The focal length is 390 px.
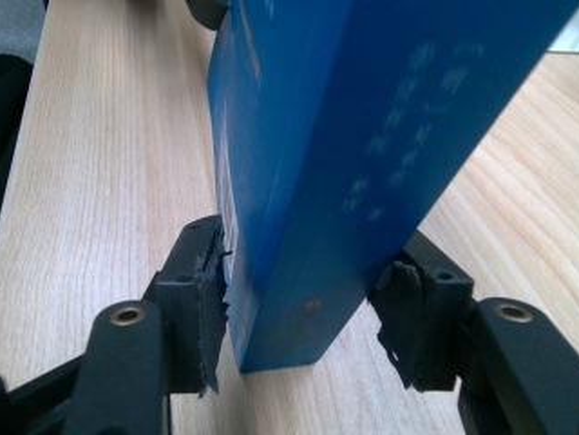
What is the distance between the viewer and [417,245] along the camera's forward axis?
0.277 ft

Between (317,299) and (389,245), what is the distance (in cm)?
2.0

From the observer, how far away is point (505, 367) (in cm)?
5.8

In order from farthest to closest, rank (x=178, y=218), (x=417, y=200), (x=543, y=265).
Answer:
(x=543, y=265) > (x=178, y=218) > (x=417, y=200)

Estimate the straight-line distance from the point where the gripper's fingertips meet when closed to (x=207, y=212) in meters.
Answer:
0.06

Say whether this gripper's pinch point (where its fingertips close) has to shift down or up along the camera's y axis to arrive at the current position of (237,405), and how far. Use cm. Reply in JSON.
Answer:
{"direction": "down", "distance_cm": 5.2}

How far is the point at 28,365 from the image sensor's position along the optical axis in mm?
114

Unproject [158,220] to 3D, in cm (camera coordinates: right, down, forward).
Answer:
(-5.4, 0.1, 15.7)

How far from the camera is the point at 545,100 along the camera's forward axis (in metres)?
0.28

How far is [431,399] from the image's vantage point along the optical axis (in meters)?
0.14

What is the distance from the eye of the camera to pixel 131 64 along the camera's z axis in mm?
221

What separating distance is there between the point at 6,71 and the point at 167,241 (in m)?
0.22

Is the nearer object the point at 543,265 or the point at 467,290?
the point at 467,290

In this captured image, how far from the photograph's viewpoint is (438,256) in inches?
3.18

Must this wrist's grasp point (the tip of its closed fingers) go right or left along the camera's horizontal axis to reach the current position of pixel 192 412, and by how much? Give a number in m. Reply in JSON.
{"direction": "left", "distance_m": 0.030}

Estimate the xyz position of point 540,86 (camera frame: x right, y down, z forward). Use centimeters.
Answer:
(18.0, -9.5, 29.5)

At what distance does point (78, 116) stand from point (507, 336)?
0.645ft

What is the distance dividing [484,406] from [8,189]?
17.5 centimetres

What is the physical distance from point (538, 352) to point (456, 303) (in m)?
0.01

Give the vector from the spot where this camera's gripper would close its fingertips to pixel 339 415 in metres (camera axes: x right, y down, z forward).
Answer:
(0.015, 0.057, 0.013)

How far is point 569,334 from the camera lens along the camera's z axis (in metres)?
0.16

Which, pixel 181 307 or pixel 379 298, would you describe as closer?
pixel 181 307

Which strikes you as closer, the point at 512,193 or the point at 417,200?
the point at 417,200

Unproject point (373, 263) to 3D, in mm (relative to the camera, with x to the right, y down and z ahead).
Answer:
(16, 9, 79)

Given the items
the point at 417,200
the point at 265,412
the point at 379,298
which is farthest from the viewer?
the point at 265,412

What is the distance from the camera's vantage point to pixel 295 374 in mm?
131
